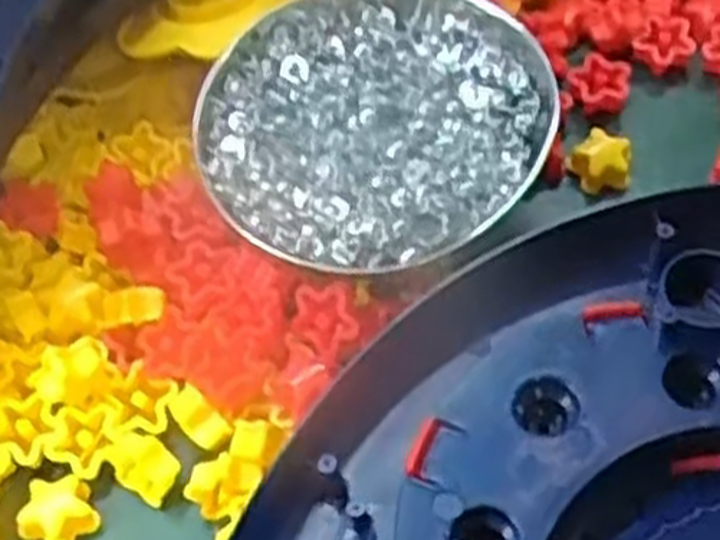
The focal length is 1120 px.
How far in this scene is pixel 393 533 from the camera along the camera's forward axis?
34.4 cm

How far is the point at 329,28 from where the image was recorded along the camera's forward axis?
43.4 centimetres

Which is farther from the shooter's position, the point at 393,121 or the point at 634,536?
the point at 393,121

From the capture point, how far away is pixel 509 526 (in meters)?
0.342

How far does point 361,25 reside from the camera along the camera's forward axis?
0.436 metres

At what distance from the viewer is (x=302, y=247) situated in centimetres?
38.3

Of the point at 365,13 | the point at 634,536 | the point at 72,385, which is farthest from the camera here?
the point at 365,13

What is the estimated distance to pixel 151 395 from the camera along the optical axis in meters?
0.397

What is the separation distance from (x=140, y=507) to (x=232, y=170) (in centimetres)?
12.2

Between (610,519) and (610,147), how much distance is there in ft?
0.500

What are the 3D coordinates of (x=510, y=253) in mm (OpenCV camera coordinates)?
(52, -6, 381)

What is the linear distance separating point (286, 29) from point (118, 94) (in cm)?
8.4

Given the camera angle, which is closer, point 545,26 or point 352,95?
point 352,95

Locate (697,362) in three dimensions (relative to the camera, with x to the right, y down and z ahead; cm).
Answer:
(11.2, 3.1, 36.7)

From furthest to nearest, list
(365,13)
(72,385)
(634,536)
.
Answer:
(365,13), (72,385), (634,536)

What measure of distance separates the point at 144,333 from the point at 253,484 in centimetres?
6.8

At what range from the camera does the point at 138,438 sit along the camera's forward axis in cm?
38.5

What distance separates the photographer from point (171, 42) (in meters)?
0.434

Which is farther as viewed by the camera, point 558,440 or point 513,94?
point 513,94

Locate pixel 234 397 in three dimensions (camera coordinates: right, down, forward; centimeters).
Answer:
(-4.2, 4.3, 37.8)

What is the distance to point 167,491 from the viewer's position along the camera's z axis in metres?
0.383

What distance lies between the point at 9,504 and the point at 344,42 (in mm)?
210

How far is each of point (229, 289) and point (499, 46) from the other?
13.7cm
